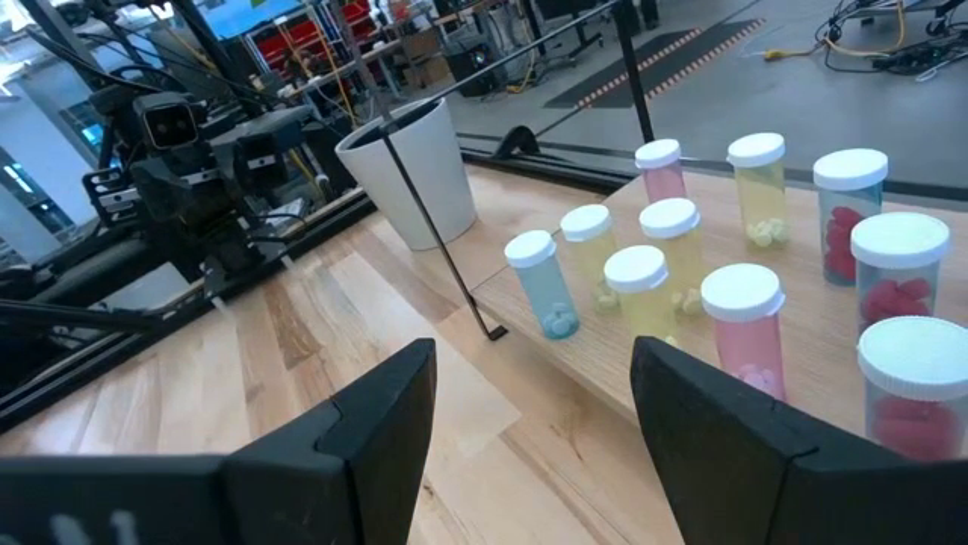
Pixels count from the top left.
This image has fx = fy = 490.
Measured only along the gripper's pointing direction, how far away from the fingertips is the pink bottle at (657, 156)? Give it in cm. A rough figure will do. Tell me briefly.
The pink bottle at (657, 156): 21 centimeters.
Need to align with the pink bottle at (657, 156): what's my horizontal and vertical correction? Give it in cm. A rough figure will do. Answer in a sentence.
Correction is 9 centimeters to the right and 2 centimeters up.
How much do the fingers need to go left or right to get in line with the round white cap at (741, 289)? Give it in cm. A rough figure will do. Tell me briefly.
Looks like 8 centimeters to the right.
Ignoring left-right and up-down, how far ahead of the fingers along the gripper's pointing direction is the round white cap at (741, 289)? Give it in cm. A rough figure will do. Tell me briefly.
About 7 centimeters.
